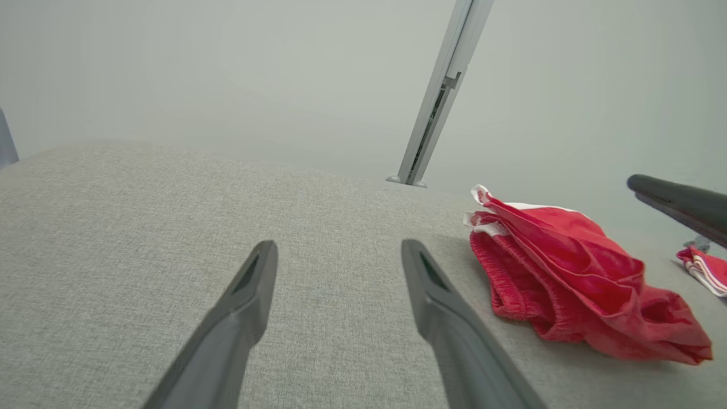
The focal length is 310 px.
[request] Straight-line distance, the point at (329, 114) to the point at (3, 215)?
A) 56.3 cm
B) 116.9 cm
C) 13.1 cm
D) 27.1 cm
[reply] A
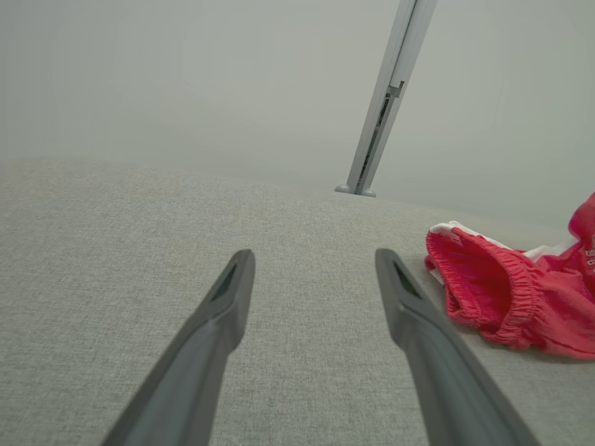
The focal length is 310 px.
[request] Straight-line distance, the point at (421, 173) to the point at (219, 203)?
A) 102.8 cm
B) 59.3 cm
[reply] B
